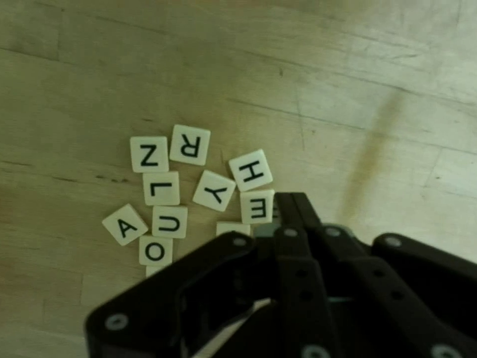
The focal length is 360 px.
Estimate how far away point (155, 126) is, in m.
0.186
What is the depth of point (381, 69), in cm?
17.8
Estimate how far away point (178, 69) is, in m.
0.177
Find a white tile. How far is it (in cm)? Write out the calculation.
Pixel: (192, 138)
Edges: (171, 141), (208, 148)
Span in the image = √((208 - 171)² + (148 - 141)²) = 38 px
Actual span ≈ 1.9 cm
Depth = focal length × actual span / span in the image = 360 × 1.9 / 38 = 18.0 cm
